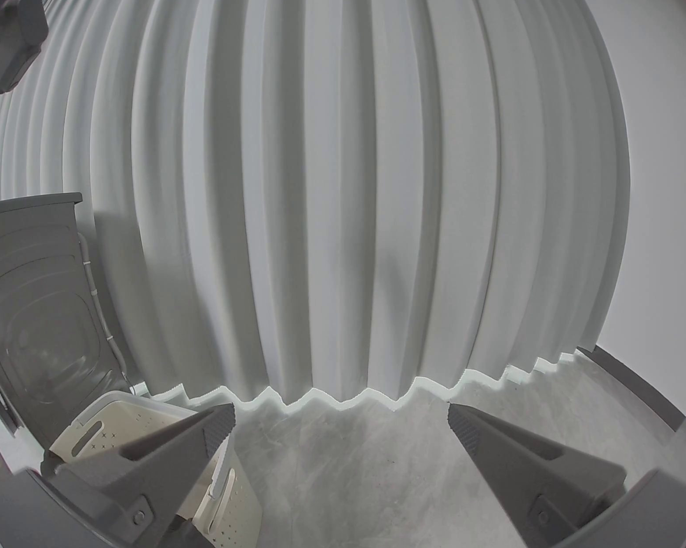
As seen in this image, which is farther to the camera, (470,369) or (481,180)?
(470,369)

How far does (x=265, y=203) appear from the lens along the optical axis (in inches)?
22.80

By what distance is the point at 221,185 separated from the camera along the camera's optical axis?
578 millimetres

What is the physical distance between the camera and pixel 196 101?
19.77 inches

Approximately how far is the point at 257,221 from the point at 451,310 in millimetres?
689

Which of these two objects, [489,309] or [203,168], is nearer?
[203,168]

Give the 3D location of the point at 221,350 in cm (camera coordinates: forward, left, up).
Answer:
(72.5, 43.3, -26.9)

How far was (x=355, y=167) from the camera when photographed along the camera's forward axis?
59.6cm

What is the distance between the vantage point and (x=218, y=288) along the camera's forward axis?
0.631 meters

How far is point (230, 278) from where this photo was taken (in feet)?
2.121

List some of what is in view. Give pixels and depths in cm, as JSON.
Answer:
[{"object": "basket", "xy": [216, 489], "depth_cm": 21.0}]

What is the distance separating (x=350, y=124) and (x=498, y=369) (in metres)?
1.058

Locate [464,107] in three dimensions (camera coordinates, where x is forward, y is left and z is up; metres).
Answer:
(0.575, -0.375, 0.521)

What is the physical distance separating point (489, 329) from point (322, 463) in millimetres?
773

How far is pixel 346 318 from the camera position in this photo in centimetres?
69.5

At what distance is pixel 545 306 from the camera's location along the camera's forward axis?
0.755 metres

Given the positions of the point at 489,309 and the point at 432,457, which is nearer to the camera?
the point at 432,457

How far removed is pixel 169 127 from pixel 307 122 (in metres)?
0.442
